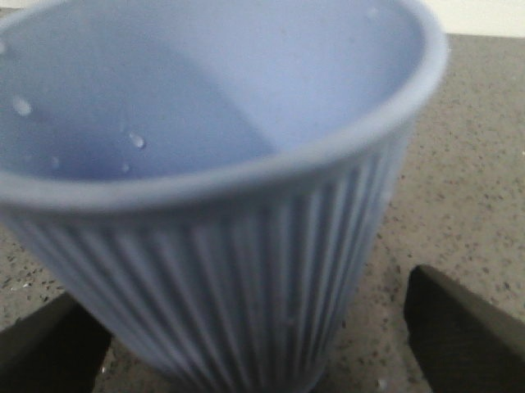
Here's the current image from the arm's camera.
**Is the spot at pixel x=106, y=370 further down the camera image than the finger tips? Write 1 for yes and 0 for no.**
1.

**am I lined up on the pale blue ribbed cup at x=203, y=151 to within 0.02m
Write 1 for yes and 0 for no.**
0

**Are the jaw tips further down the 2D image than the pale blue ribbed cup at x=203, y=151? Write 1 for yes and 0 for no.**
1.

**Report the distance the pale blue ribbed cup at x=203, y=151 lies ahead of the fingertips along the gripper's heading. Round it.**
Along the tool axis, the pale blue ribbed cup at x=203, y=151 sits beyond the tool tip by 0.02m.

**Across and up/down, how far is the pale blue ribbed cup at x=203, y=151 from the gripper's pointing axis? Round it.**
Aligning the claw with the pale blue ribbed cup at x=203, y=151 in the tool frame takes 0.02m left and 0.04m up.

